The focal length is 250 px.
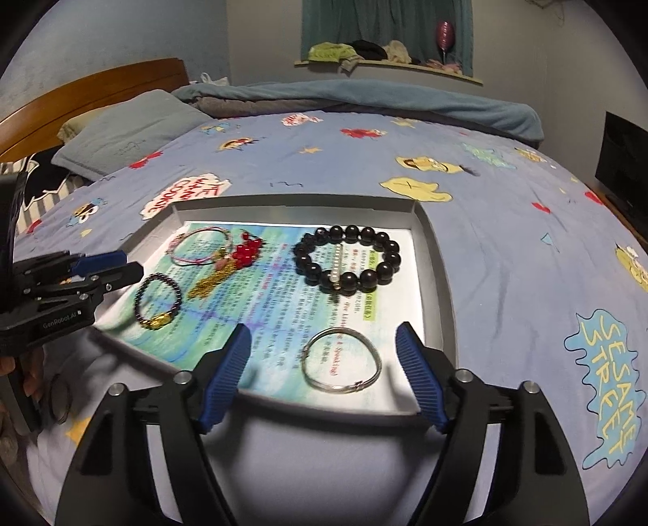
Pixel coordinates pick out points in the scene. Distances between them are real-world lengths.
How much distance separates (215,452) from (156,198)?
0.423 m

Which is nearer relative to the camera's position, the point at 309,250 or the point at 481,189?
the point at 309,250

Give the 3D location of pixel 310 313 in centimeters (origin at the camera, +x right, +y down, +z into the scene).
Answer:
(-0.7, 3.4, 17.3)

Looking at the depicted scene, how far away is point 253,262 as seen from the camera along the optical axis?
0.219 m

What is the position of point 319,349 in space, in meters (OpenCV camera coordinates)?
(-0.001, 0.053, 0.149)

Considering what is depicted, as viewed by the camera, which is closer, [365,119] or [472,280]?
[472,280]

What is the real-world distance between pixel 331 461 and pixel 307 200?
0.221m

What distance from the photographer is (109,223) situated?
12.45 inches

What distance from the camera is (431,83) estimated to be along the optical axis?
1.527 meters

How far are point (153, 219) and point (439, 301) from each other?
30.7cm

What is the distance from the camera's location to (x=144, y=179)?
0.453m

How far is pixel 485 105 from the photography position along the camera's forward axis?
70.8 centimetres

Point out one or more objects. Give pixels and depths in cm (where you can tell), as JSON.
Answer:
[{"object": "shallow grey tray", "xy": [439, 278], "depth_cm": 14.7}, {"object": "blue cartoon-print sheet", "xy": [506, 226], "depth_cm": 23.9}, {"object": "chunky black bead bracelet", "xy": [348, 259]}, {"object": "thin silver bangle", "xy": [342, 359]}, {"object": "small dark bead bracelet", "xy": [158, 299]}]

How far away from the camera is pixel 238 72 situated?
5.770 ft

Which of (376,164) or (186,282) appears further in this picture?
(376,164)

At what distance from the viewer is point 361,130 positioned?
627mm

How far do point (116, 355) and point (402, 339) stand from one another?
208 mm

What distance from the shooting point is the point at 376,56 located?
153.4 centimetres
